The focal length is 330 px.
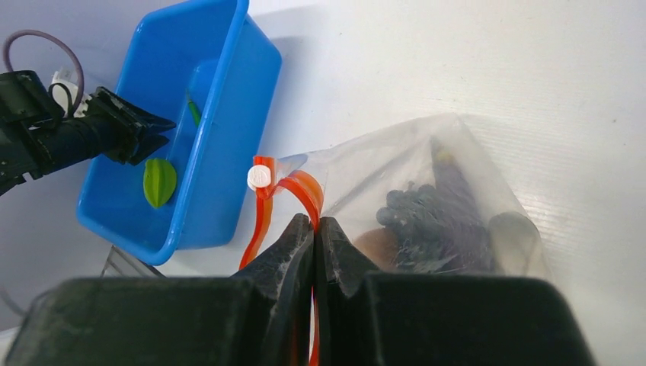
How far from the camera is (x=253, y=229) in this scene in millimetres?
498

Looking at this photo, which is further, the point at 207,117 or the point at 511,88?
the point at 207,117

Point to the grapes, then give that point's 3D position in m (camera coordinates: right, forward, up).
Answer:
(430,217), at (0.120, 0.356, -0.039)

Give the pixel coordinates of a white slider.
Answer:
[260, 178]

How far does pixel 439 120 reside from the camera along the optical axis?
377 mm

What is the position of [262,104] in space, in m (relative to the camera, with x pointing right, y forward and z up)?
(-0.090, 0.513, 0.120)

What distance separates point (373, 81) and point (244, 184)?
24.4 centimetres

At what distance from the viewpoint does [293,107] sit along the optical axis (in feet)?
1.669

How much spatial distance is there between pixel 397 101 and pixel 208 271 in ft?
1.284

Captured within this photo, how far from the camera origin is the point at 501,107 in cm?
34.4

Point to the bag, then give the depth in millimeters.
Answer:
(481,184), 333 millimeters

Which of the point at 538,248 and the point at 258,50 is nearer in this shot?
the point at 538,248

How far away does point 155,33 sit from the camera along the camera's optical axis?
60.9 cm

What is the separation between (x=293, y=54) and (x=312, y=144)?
0.557ft

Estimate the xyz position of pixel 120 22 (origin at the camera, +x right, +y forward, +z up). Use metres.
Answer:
(-0.378, 0.616, 0.301)

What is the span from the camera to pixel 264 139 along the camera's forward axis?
52.7 centimetres

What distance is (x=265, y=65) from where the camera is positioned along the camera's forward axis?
0.505 metres

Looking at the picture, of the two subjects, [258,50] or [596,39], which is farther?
[258,50]

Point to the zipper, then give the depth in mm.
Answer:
[297, 185], 143 mm

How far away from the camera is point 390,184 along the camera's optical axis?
1.287 feet

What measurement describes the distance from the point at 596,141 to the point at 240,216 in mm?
445
